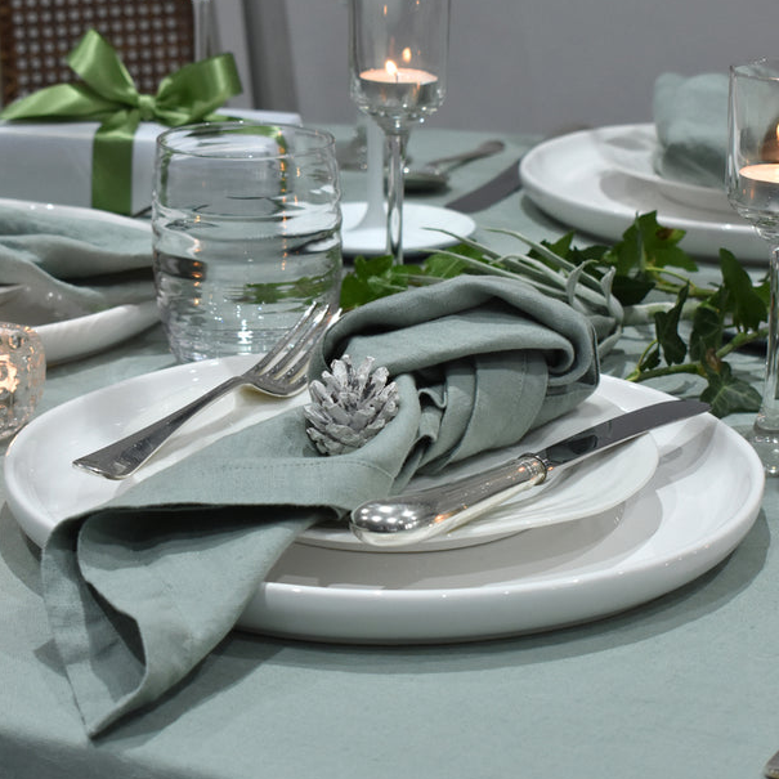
Where along the depth axis is the silver fork at [259, 376], counting from the camera? Reply in plain English.

The depth is 91.0 cm.

What distance separates the spot at pixel [40, 291] from the camera? Reply in plain English.

Maybe 104.4 cm.

How far is the silver knife at [502, 479] from me, looking through this camera? Reply in plain English.

78.4 cm from the camera.

Which is nearer to the camera, would you say: the white dinner plate at [453, 577] or the white gift wrap? Reply in plain English.

That's the white dinner plate.

